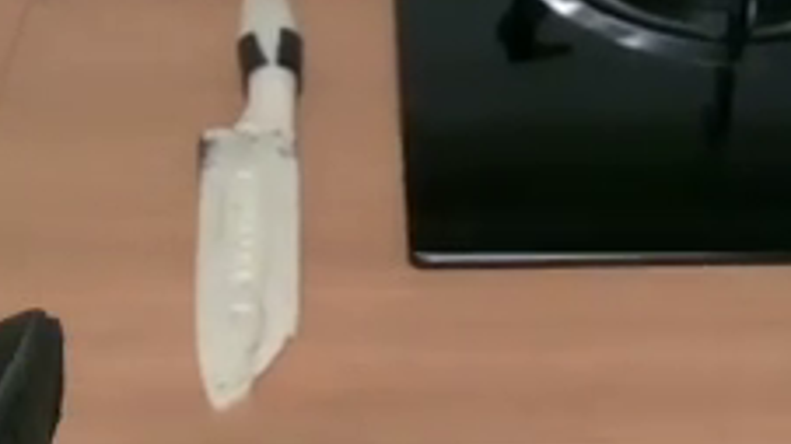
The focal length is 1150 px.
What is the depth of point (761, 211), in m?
0.51
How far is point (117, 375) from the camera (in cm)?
43.4
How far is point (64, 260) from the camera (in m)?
0.47
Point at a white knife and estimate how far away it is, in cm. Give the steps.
Pixel: (250, 155)
Opposite edges: (202, 195), (300, 196)
Apparent size = sqrt((300 - 202)^2 + (196 - 195)^2) = 98 px
Physical size ≈ 4.2 cm
Depth = focal length * physical size / apparent size = 1150 * 4.2 / 98 = 49.3 cm
